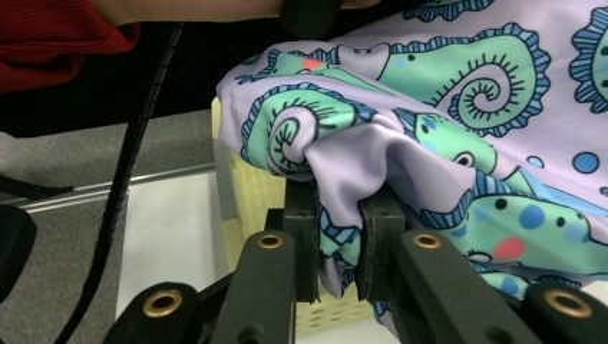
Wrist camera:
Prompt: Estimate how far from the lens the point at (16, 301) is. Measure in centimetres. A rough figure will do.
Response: 88 cm

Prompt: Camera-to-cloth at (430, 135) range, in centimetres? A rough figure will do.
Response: 8 cm

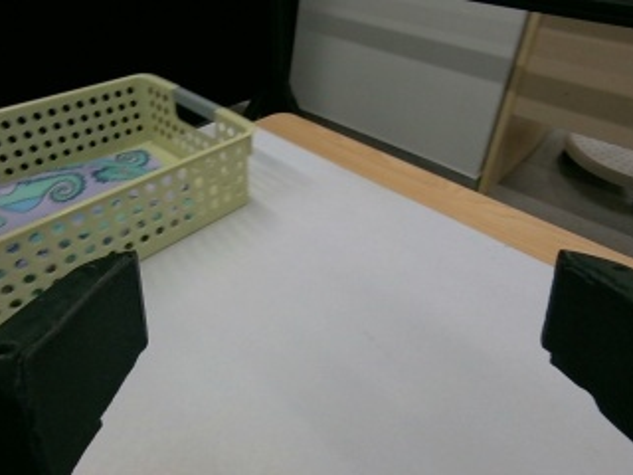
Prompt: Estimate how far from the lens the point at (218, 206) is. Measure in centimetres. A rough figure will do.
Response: 41 cm

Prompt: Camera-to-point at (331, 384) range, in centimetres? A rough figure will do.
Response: 29 cm

